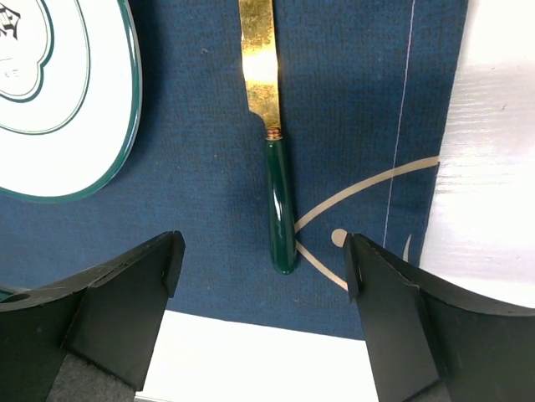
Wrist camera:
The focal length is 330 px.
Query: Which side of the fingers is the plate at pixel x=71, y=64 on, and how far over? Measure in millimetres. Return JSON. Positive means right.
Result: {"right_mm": -99}
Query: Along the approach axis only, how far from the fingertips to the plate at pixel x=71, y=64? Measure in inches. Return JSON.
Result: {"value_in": 3.1}
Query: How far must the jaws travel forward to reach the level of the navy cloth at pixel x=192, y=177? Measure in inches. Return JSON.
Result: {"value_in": 1.8}
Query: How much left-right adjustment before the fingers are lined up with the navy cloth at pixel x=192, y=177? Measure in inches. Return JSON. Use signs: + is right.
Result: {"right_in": -1.6}
